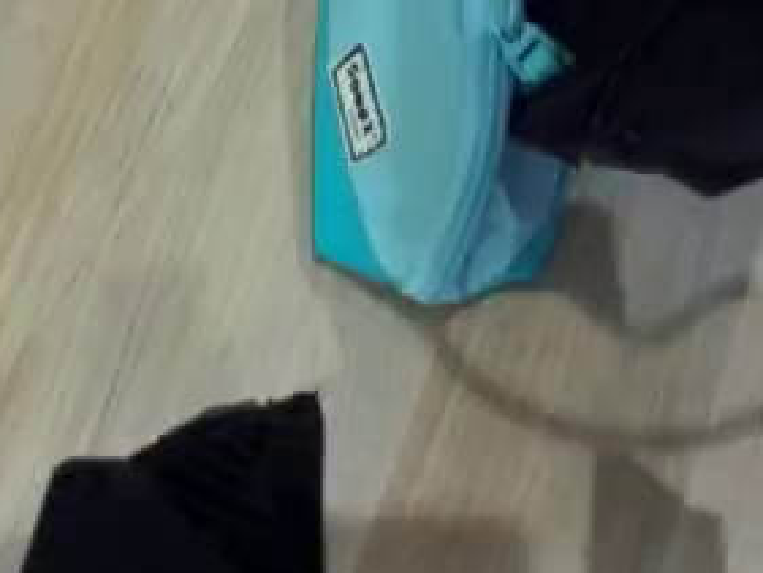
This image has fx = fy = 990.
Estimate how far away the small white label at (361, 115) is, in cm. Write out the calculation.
Actual size ~ 3.3 cm
Endpoints: (347, 51), (369, 152)
Apparent size = sqrt((369 - 347)**2 + (152 - 51)**2) = 103 px
Depth = focal length * actual size / apparent size = 990 * 3.3 / 103 = 31.7 cm
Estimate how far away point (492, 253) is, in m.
0.292
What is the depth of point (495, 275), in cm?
30.3
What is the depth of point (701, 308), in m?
0.335
